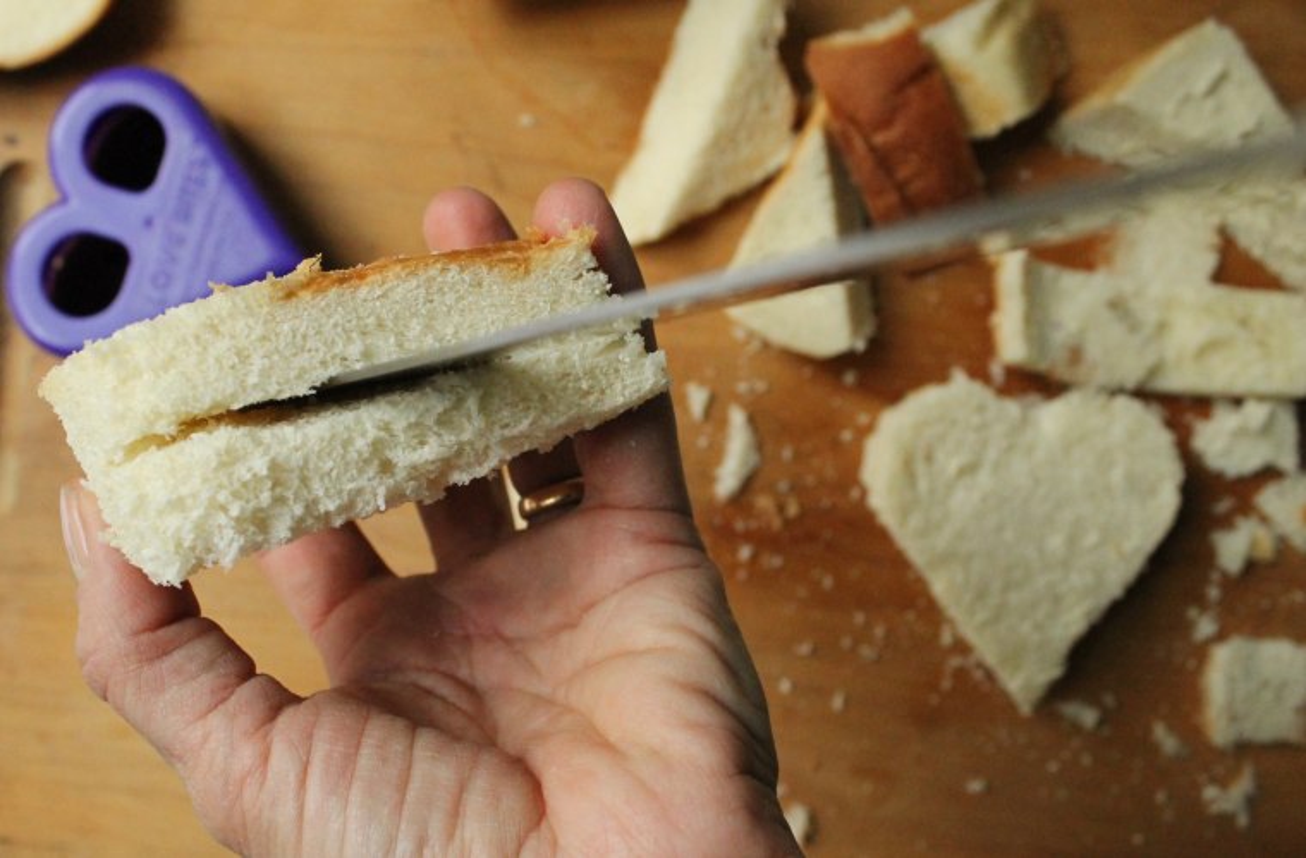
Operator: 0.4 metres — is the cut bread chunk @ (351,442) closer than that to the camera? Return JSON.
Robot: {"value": true}
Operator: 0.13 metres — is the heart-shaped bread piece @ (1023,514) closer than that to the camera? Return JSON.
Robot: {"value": false}
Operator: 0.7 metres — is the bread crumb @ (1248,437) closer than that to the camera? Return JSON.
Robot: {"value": true}
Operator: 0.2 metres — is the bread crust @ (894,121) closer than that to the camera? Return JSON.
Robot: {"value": false}
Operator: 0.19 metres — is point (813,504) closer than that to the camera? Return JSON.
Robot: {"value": false}
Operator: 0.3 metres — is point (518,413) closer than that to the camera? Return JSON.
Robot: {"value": true}
